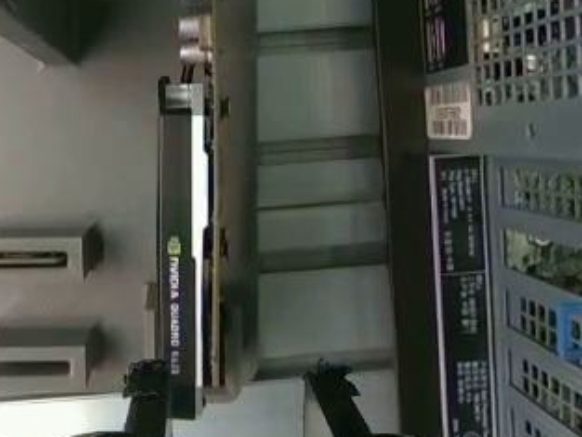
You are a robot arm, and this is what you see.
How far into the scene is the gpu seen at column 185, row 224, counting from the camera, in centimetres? 18.5 cm
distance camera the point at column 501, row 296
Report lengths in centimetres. 25.9 cm
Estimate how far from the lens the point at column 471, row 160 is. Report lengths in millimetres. 259 mm
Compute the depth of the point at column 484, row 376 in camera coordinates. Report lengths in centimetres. 26.9 cm
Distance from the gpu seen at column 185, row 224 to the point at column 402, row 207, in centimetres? 9.9 cm
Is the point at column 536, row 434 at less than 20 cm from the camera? no
